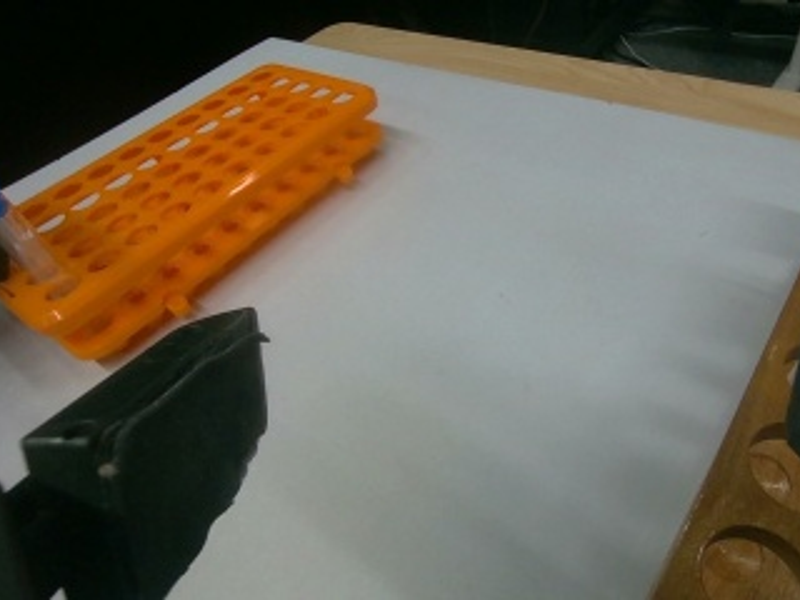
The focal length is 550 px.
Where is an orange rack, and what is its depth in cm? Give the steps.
Location: (148, 221)
Opposite edges: (13, 310), (373, 103)
Apparent size = √((373 − 13)² + (310 − 103)²) = 415 px
True size ≈ 23.4 cm
Depth = focal length × true size / apparent size = 550 × 23.4 / 415 = 31.0 cm
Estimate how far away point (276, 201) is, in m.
0.341
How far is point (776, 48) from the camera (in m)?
1.643
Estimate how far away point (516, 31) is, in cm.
149.1
